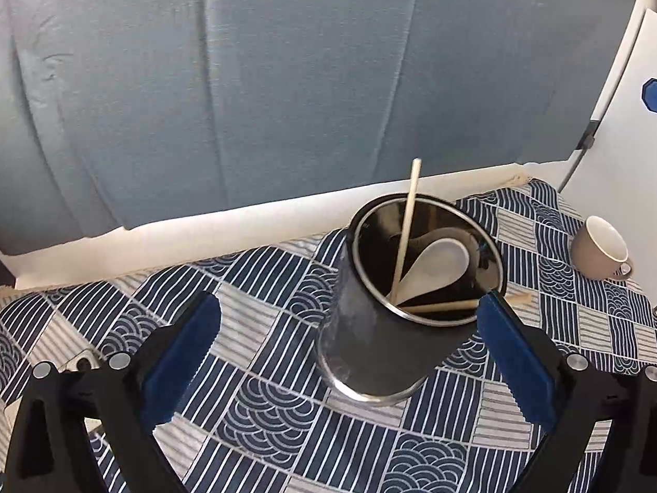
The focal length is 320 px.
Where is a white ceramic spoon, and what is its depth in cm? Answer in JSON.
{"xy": [434, 266], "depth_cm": 23.1}
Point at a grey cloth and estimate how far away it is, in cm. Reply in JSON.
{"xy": [270, 48], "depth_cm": 26.1}
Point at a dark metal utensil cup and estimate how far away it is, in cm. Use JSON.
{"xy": [379, 334], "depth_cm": 16.8}
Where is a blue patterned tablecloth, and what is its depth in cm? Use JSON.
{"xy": [296, 449], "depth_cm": 21.1}
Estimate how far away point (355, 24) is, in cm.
27.4
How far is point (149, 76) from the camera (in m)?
0.229
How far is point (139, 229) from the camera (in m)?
0.338
